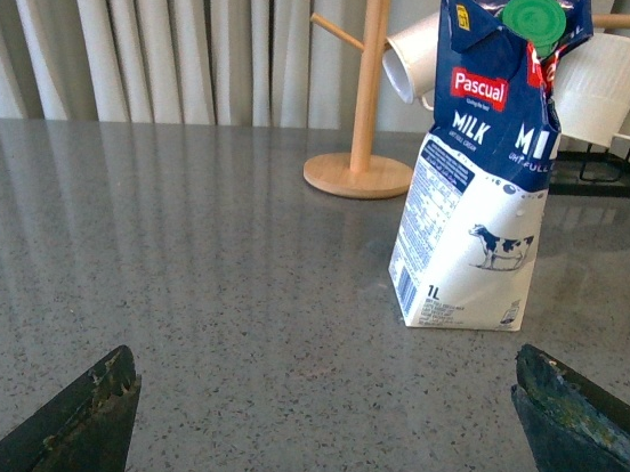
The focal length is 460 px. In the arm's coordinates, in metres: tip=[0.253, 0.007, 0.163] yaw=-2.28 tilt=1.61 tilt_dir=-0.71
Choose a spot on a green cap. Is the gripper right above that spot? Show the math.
Green cap: at (533, 18)
Where the gripper would land: below the picture
Offset right in the picture ≈ 0.110 m
Offset up in the picture ≈ 0.163 m
Picture right, in the arm's axes = (cos(yaw), sin(yaw)) = (cos(-2.28), sin(-2.28)) = (-0.651, -0.759)
Picture up, in the arm's axes = (-sin(yaw), cos(yaw)) = (0.759, -0.651)
Move = offset right · picture right + offset up · picture up = 0.110 · (-0.651, -0.759) + 0.163 · (0.759, -0.651) = (0.052, -0.190) m
Goal = tip + move = (0.253, 0.007) + (0.052, -0.190) = (0.305, -0.183) m
Distance to move = √(0.052² + (-0.190)²) = 0.197 m
Lined up (within 0.02 m)? 0.197 ≥ 0.02, so no
